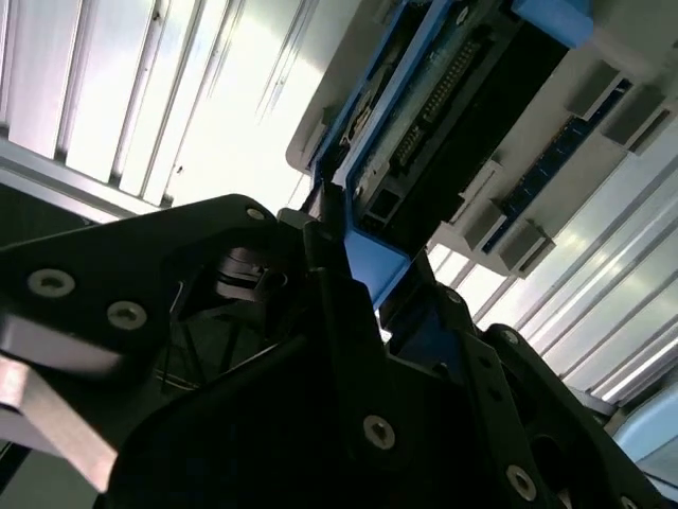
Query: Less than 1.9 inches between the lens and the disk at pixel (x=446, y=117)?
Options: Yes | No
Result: No
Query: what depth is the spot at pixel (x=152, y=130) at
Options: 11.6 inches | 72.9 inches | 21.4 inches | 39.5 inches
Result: 11.6 inches
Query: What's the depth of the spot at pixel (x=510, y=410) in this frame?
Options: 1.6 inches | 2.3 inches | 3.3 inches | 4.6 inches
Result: 3.3 inches
